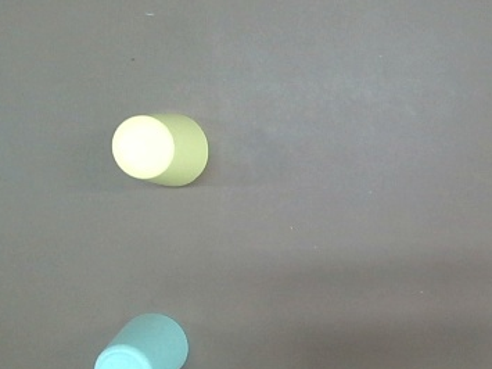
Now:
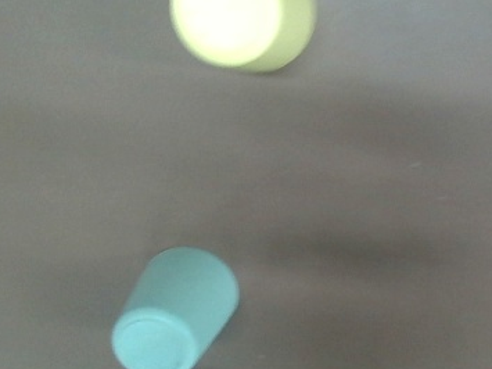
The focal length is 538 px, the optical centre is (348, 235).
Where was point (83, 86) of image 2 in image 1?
[70, 214]
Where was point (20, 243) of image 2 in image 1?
[32, 331]
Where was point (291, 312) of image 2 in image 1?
[228, 351]
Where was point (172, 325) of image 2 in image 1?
[134, 355]
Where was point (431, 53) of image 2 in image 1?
[285, 156]
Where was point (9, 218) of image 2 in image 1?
[24, 313]
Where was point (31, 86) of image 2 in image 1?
[36, 220]
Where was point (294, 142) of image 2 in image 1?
[209, 227]
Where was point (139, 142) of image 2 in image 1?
[108, 245]
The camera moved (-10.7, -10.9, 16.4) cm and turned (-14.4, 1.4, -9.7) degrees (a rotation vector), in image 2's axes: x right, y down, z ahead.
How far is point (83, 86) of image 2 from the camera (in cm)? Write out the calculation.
Match in image 1: (70, 214)
Lens distortion: small
Corrected for the turn = (70, 214) rotated by (14.4, -1.4, 9.7) degrees = (57, 21)
Disparity in y = 21 - 86 = -65 px
Pixels from centre = 21 - 235 = -214 px
Depth = (focal length * move down - pixels from centre * move ahead) / disparity = (538 * (-10.9) - (-214) * 16.4) / (-65) = (-5864.2 - (-3509.6)) / (-65) = -2354.6 / (-65) = 36.2 cm
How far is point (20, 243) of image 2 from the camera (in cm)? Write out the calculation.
Match in image 1: (32, 331)
Lens distortion: small
Corrected for the turn = (32, 331) rotated by (14.4, -1.4, 9.7) degrees = (14, 139)
Disparity in y = 139 - 243 = -104 px
Pixels from centre = 139 - 235 = -96 px
Depth = (focal length * move down - pixels from centre * move ahead) / disparity = (538 * (-10.9) - (-96) * 16.4) / (-104) = (-5864.2 - (-1574.4)) / (-104) = -4289.8 / (-104) = 41.2 cm
